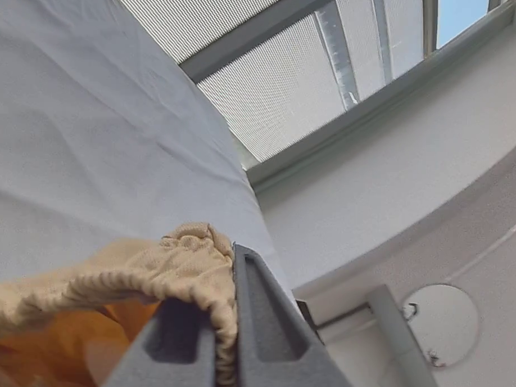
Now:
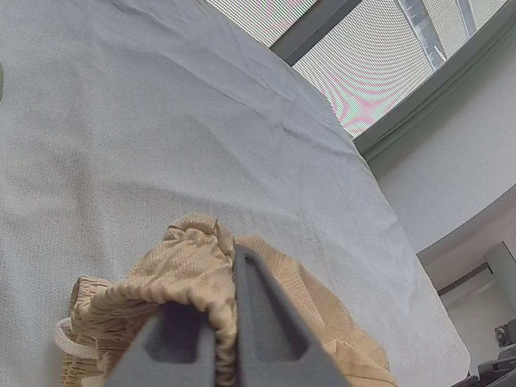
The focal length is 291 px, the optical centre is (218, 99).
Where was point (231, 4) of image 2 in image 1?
[149, 11]
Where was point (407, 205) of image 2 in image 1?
[293, 238]
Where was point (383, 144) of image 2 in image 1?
[277, 177]
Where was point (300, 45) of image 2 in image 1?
[210, 64]
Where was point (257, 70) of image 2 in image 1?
[151, 80]
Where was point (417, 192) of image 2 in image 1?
[304, 226]
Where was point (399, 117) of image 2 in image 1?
[297, 152]
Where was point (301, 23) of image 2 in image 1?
[215, 45]
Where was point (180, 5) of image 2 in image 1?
out of view
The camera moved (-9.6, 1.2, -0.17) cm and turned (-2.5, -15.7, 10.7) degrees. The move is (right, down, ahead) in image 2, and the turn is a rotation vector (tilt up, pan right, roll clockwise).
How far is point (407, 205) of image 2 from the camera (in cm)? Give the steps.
Match in image 1: (293, 238)
Lens distortion: too large to triangulate
Depth ~ 165.5 cm
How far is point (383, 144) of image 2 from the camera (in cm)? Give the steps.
Match in image 1: (277, 177)
Lens distortion: too large to triangulate
Depth ~ 184.6 cm
